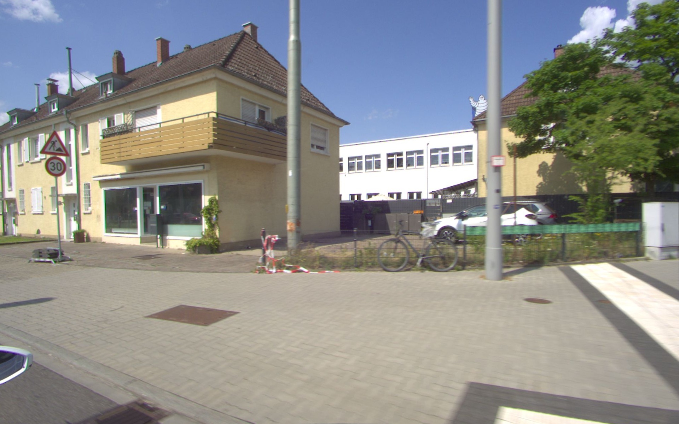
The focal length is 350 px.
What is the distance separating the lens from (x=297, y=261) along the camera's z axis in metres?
8.45

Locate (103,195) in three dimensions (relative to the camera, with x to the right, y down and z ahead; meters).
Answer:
(-11.36, -1.07, 16.71)

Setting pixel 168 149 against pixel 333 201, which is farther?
pixel 333 201

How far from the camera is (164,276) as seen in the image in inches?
316

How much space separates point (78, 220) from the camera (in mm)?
18108

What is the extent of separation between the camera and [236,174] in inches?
528

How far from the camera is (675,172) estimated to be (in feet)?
42.4

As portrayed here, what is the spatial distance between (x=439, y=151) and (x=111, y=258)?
39.0m

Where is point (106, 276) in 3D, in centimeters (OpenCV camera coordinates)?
(-549, 130, 818)

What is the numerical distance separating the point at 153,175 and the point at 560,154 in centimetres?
1970

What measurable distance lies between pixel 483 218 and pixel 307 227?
8317 mm

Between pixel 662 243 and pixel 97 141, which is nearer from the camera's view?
pixel 662 243

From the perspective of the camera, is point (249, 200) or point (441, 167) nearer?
point (249, 200)

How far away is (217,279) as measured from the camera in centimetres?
753

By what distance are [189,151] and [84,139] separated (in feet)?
32.3

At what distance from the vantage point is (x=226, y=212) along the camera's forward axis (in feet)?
42.8

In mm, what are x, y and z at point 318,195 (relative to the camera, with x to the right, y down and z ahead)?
(-1130, -1173, 18390)

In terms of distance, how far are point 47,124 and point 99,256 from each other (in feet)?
41.7

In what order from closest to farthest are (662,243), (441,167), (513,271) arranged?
1. (513,271)
2. (662,243)
3. (441,167)

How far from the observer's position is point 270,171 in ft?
49.6

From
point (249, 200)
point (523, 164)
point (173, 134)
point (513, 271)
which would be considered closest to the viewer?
point (513, 271)

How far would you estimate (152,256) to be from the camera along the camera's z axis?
38.4 feet

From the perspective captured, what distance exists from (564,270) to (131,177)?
54.4 feet
